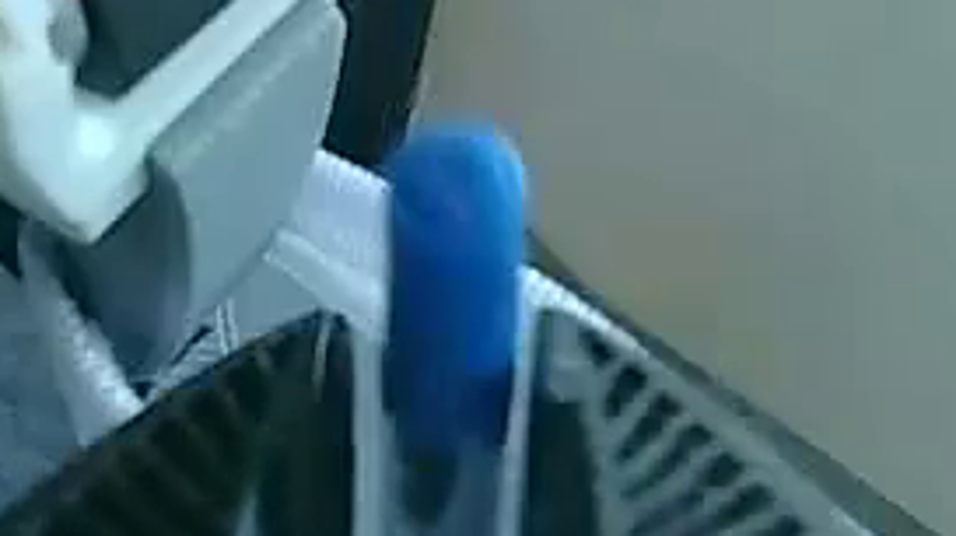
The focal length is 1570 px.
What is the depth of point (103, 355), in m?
0.177
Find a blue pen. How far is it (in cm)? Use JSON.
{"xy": [456, 176], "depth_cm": 12.1}
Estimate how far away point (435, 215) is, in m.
0.121
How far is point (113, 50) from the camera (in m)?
0.126
